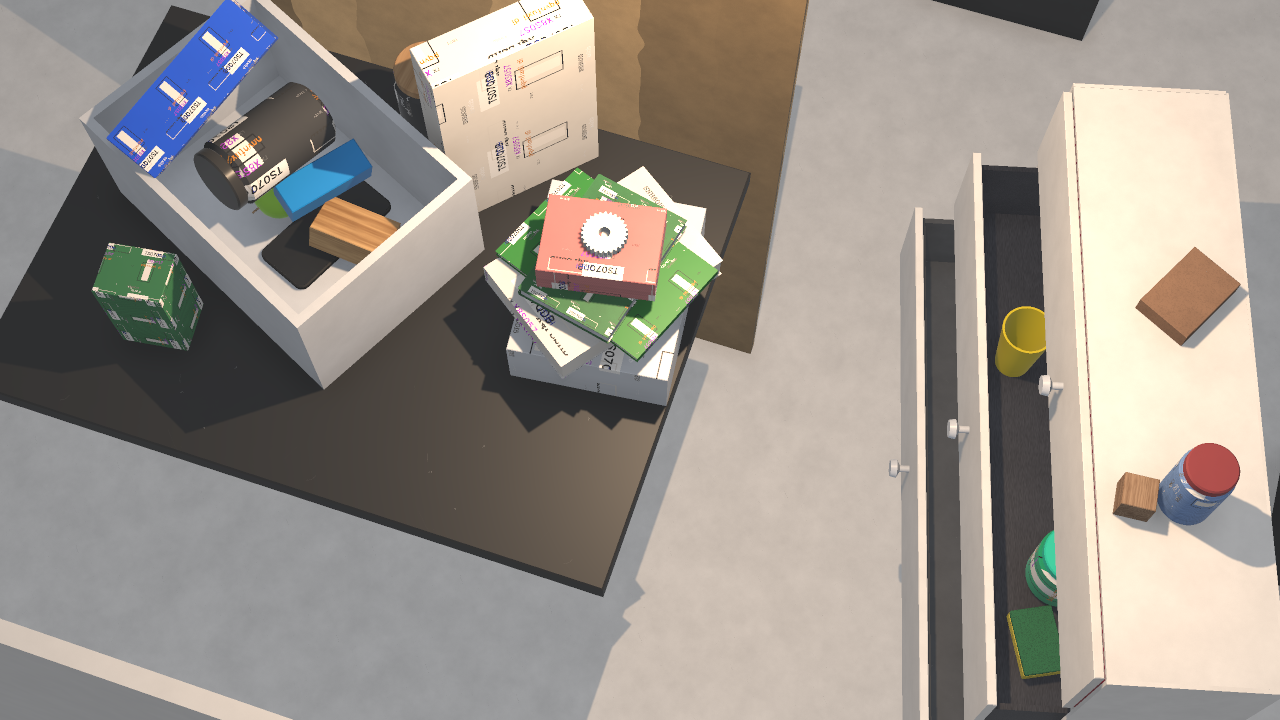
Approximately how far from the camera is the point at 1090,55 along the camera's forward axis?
126.24 inches

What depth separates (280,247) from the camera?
6.579ft

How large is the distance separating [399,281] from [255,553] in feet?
3.46

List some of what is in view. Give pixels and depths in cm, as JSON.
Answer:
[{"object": "block", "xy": [323, 180], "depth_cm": 194.9}, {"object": "box", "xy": [512, 95], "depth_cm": 185.5}]

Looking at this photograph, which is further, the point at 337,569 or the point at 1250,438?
the point at 337,569

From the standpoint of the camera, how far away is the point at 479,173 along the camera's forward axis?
1962 mm

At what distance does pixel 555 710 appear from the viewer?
2.69 meters

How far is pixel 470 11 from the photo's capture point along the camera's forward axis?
2.25 m

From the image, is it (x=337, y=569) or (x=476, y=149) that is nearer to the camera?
(x=476, y=149)

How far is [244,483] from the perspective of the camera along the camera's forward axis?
284.2 centimetres

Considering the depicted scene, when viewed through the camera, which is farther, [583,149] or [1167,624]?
[583,149]

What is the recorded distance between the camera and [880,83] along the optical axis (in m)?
3.18

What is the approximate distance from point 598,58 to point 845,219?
3.035ft

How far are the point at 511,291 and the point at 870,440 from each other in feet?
3.83

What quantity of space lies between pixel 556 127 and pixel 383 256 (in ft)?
0.92

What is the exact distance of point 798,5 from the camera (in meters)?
2.01

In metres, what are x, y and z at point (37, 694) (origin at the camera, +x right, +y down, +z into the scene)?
(-0.648, 0.360, 1.779)

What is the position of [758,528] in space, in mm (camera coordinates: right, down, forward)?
(202, 287, 2813)
